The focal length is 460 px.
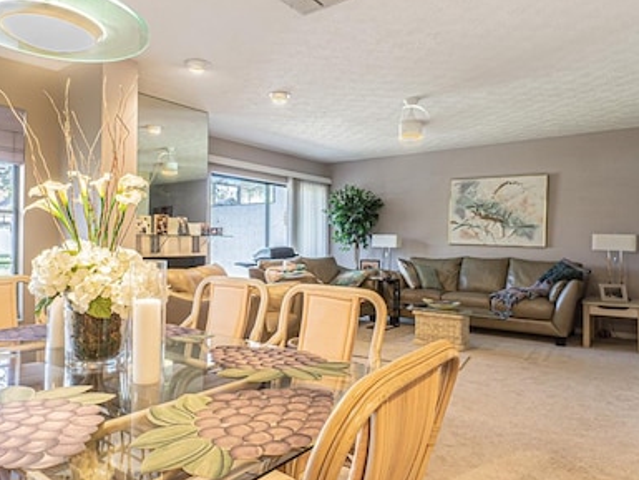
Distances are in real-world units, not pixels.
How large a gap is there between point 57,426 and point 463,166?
21.5 feet

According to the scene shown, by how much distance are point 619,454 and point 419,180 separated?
512 centimetres

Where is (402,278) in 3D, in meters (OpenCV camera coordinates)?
(1.16, 0.54, 6.61)

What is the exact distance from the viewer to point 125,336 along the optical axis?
1.52 m

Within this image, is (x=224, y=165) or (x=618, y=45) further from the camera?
(x=224, y=165)

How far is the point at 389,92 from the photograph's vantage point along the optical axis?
13.9 feet

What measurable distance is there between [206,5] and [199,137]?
2.27 metres

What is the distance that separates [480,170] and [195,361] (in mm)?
5921

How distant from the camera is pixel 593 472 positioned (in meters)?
2.34

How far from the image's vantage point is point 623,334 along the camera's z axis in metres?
5.66

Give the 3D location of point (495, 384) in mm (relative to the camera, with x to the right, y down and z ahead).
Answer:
(1380, 1138, 3733)

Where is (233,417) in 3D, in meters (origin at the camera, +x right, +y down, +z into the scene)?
(-0.21, 0.44, 1.13)

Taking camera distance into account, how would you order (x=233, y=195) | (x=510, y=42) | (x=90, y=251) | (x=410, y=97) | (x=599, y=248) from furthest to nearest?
(x=233, y=195) > (x=599, y=248) > (x=410, y=97) > (x=510, y=42) > (x=90, y=251)

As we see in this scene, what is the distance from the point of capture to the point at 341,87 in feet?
13.4

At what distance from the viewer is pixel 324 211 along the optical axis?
8013 millimetres

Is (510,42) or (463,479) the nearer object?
(463,479)

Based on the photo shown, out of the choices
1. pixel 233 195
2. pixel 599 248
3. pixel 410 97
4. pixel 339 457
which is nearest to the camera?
pixel 339 457

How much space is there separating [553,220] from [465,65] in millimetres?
3412

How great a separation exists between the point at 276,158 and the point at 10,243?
159 inches

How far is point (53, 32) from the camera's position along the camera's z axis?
1.51 metres

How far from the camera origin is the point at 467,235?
6.77m

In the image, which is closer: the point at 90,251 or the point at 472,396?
the point at 90,251

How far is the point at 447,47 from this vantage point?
3.26 metres
